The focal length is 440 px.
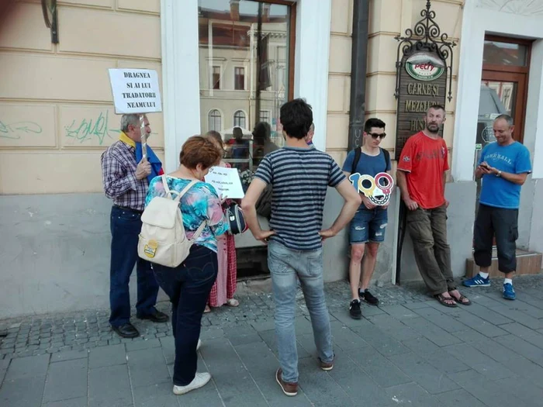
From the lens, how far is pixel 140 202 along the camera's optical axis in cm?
369

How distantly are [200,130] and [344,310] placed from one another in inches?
93.9

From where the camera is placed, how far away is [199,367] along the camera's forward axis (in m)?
3.28

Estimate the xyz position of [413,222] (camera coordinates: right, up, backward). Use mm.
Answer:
(1581, -217, -4863)

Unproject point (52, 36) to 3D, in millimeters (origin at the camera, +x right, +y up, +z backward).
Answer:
(-1953, 1494, -3883)

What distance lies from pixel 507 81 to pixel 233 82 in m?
3.81

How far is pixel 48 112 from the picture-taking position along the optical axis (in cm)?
397

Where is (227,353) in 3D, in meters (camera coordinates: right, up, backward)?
(-0.35, -1.21, -3.52)

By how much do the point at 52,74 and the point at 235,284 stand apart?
2633 millimetres

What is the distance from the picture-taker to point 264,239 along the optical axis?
3006 millimetres

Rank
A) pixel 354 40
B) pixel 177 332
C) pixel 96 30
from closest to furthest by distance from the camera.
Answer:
pixel 177 332, pixel 96 30, pixel 354 40

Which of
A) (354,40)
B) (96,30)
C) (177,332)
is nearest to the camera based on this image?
(177,332)

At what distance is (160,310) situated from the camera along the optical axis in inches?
171

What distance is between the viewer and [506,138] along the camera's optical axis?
16.0 ft

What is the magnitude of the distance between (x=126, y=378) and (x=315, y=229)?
173cm

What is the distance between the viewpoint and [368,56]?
5.12m

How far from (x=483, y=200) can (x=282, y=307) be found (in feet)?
11.1

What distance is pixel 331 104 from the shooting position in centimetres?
504

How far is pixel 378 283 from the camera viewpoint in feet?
17.1

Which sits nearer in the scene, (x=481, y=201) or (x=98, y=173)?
(x=98, y=173)

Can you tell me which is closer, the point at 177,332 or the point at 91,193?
the point at 177,332

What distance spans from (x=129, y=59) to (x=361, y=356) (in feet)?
11.1

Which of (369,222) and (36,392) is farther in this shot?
(369,222)
